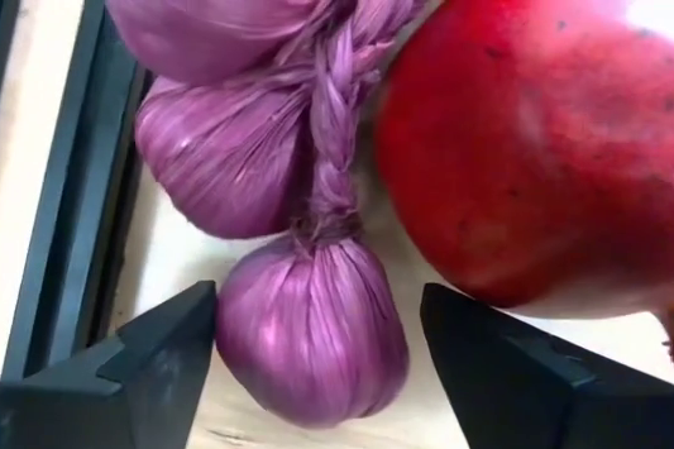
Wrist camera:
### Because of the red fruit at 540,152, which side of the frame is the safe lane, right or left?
Left

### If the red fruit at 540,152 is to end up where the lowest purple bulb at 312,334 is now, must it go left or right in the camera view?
Left

